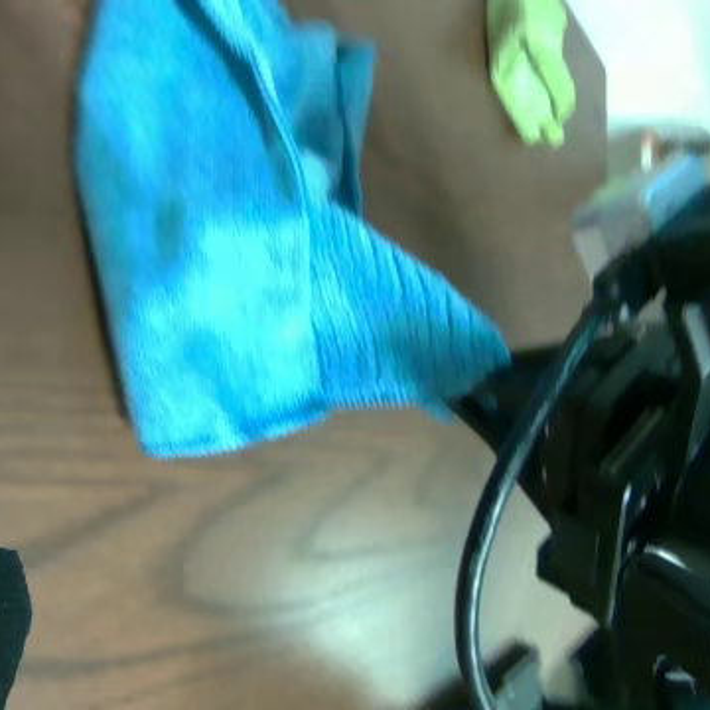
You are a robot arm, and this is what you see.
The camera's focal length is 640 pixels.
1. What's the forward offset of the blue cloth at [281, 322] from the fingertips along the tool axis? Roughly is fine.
About 20 cm
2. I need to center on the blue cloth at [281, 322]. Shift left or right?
Left
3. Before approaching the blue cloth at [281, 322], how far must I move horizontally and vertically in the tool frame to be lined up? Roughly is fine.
Left by 1 cm and down by 4 cm
